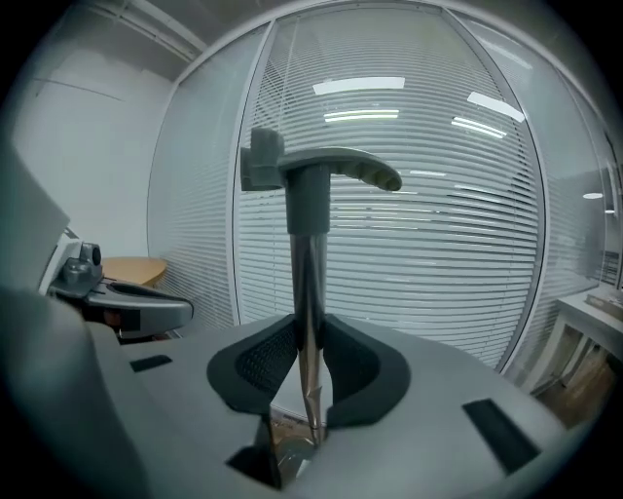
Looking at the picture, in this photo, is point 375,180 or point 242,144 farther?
point 242,144

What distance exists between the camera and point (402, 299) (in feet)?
1.089

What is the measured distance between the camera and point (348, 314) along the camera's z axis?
38.1 centimetres

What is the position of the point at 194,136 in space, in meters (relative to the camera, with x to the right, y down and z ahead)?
(-0.603, -0.556, 0.523)

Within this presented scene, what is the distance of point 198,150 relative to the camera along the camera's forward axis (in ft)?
1.686

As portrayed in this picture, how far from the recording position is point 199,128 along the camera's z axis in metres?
0.509

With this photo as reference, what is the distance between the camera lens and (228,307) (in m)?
0.527

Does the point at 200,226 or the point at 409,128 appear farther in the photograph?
the point at 200,226

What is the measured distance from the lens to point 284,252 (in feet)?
1.374

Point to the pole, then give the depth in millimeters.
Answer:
[310, 284], 82 millimeters

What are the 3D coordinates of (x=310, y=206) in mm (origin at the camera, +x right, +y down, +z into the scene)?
(-1, -19, 68)

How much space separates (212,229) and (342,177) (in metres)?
0.503

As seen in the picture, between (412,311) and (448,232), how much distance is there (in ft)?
0.722

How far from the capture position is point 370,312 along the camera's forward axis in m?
0.361

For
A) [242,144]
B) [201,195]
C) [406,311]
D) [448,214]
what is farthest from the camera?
[201,195]

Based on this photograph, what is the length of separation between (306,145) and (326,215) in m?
0.397

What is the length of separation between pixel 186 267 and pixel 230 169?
1.766 feet

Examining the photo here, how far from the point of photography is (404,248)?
32.0cm

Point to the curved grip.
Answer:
(335, 168)
